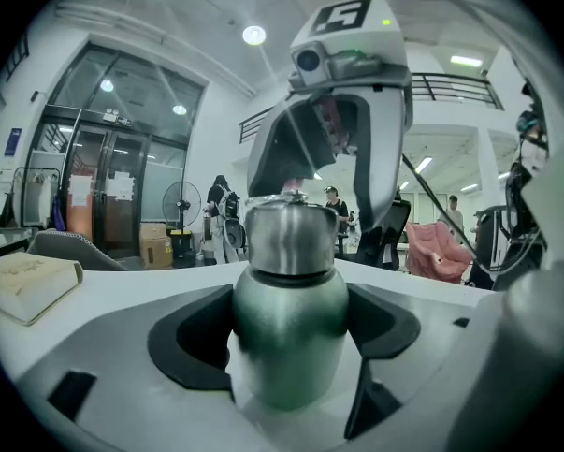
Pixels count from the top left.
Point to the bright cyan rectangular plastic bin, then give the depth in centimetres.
I can't see the bright cyan rectangular plastic bin here.
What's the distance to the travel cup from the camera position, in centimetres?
around 6.4 centimetres
